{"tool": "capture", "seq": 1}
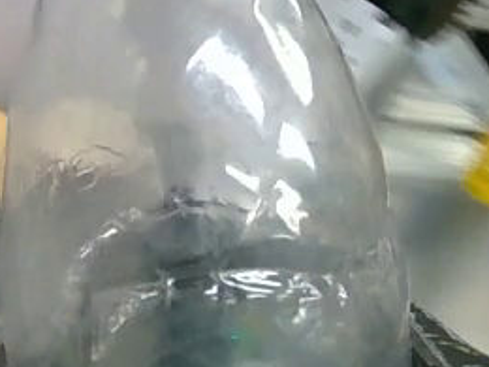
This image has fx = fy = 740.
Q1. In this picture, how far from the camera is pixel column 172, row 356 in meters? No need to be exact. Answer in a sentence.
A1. The distance from the camera to pixel column 172, row 356 is 0.08 m.

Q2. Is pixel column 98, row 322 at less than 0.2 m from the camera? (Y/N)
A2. Y

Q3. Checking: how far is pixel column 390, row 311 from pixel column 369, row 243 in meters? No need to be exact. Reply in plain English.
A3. Straight-line distance, pixel column 390, row 311 to pixel column 369, row 243: 0.01 m.

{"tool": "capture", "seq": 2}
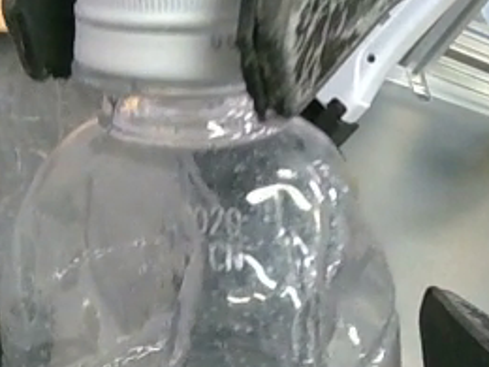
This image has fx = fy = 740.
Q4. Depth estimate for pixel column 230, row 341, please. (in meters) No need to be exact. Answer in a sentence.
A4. Measured from the camera, pixel column 230, row 341 is 0.09 m away.

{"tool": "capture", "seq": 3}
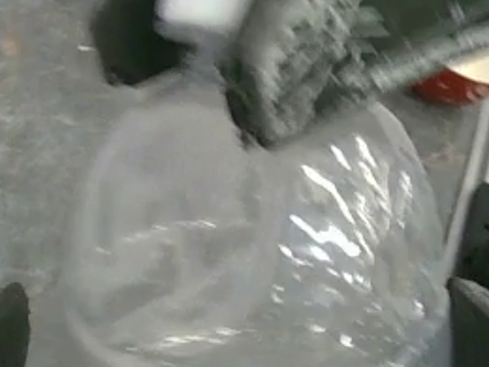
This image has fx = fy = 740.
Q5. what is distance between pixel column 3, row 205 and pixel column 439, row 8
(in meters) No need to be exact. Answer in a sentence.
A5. The real-world distance between pixel column 3, row 205 and pixel column 439, row 8 is approximately 0.42 m.

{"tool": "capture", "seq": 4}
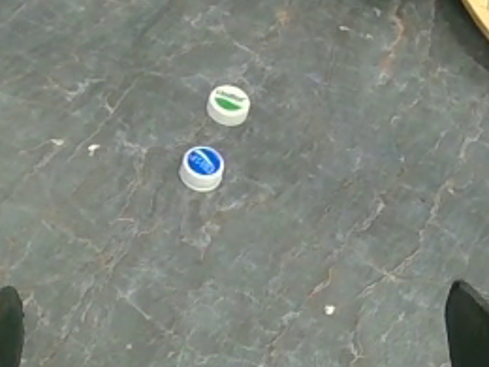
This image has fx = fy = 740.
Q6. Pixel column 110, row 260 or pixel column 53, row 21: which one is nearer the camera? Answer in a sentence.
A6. Comparing pixel column 110, row 260 with pixel column 53, row 21, the nearer to the camera is pixel column 110, row 260.

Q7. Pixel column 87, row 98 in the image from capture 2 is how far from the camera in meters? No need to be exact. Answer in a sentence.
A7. The camera is separated from pixel column 87, row 98 in the image from capture 2 by 0.62 m.

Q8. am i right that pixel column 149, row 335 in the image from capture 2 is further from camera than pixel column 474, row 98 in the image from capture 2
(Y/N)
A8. N

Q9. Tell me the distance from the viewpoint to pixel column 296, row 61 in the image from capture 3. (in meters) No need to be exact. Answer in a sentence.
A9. From the lens, pixel column 296, row 61 in the image from capture 3 is about 0.09 m away.

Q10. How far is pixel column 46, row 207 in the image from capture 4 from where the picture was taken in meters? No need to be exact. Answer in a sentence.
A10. The camera is separated from pixel column 46, row 207 in the image from capture 4 by 0.49 m.

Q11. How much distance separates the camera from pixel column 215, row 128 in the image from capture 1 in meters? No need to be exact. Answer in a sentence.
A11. Pixel column 215, row 128 in the image from capture 1 appears at a camera distance of 0.08 m.

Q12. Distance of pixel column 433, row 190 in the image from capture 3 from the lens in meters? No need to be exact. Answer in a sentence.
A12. The picture puts pixel column 433, row 190 in the image from capture 3 at a depth of 0.61 m.

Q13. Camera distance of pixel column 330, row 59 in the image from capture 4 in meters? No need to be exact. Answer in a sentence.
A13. From where the picture was taken, pixel column 330, row 59 in the image from capture 4 is about 0.64 m away.

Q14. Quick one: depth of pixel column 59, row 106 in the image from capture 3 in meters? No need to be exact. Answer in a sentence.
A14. Looking through the camera, pixel column 59, row 106 in the image from capture 3 is about 0.54 m away.

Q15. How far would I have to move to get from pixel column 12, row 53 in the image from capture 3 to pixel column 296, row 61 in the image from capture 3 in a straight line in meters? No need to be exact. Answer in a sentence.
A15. Pixel column 12, row 53 in the image from capture 3 and pixel column 296, row 61 in the image from capture 3 are 0.51 m apart.

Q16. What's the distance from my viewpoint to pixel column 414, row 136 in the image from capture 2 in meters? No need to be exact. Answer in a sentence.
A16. Pixel column 414, row 136 in the image from capture 2 appears at a camera distance of 0.81 m.

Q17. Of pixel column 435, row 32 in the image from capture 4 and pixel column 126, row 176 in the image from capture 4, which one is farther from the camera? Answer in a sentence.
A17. Between pixel column 435, row 32 in the image from capture 4 and pixel column 126, row 176 in the image from capture 4, the one that lies farther from the camera is pixel column 435, row 32 in the image from capture 4.

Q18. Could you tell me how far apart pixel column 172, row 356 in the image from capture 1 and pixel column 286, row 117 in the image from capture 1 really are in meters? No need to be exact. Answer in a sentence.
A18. The 3D distance between pixel column 172, row 356 in the image from capture 1 and pixel column 286, row 117 in the image from capture 1 comes to 0.03 m.

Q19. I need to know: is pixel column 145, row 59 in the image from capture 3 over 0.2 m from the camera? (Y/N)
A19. N

